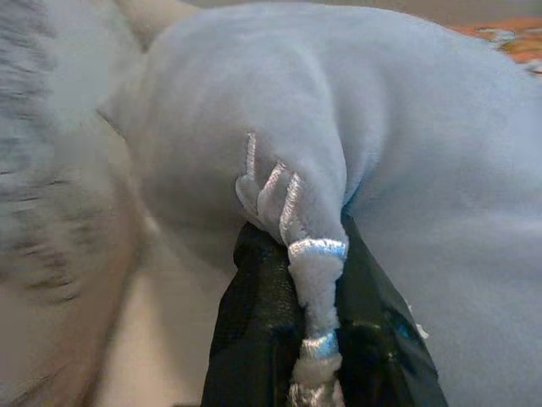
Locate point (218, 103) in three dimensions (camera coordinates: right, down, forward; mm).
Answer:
(-14, -26, 88)

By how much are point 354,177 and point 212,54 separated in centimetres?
6.3

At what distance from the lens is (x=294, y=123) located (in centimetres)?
7.6

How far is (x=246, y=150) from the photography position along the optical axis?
0.244 ft

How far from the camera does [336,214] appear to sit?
0.220 feet

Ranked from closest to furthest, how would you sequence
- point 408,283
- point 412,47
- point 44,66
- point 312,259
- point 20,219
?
point 312,259, point 408,283, point 412,47, point 20,219, point 44,66

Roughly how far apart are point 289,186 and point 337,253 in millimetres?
15

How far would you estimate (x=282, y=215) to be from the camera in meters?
0.067

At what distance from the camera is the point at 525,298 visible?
0.300ft

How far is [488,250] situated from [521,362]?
3.1 cm

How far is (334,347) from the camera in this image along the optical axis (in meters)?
0.061

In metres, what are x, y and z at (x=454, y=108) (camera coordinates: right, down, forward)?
(0.059, -0.032, 0.114)

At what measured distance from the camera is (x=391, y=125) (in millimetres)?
104

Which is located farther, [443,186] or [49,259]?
[49,259]

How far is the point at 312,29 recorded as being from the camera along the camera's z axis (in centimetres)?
12.4

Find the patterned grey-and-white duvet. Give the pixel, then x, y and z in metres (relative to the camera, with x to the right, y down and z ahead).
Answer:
[50, 127], at (-0.203, -0.070, 0.313)

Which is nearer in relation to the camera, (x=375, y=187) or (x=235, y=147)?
(x=235, y=147)
